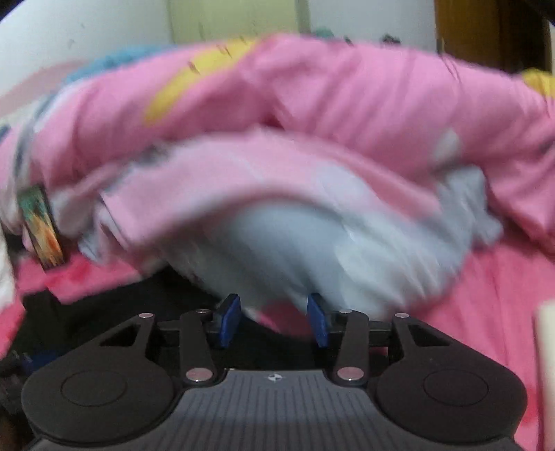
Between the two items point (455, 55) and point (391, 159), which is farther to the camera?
point (455, 55)

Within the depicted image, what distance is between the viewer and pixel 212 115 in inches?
8.92

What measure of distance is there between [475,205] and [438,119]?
0.106 meters

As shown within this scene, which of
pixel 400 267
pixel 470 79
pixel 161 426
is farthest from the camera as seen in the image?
pixel 470 79

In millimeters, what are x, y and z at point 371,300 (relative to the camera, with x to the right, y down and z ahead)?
(52, 34, 131)

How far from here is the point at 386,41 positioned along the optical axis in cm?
136.8

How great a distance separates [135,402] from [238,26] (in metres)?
1.981

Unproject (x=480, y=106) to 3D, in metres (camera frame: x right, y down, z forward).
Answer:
(0.210, -0.134, 0.176)

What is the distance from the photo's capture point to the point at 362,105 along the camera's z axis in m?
0.201

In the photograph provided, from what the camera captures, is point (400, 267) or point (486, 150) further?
point (486, 150)

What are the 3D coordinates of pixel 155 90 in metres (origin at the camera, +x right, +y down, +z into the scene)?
(-0.123, -0.151, 0.215)

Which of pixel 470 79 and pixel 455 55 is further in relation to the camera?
pixel 455 55

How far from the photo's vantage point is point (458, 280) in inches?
8.37

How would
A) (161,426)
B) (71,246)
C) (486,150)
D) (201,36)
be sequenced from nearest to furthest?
(161,426)
(486,150)
(71,246)
(201,36)

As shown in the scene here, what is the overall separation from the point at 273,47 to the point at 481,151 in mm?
245

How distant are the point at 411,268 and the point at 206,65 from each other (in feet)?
0.825

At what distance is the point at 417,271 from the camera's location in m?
0.143

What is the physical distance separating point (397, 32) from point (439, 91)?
6.495 feet

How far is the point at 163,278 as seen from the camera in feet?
0.789

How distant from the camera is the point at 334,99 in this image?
203 mm

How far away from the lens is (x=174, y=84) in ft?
0.700

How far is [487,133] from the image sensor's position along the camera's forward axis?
192 mm

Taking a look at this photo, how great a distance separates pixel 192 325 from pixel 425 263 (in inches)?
5.53
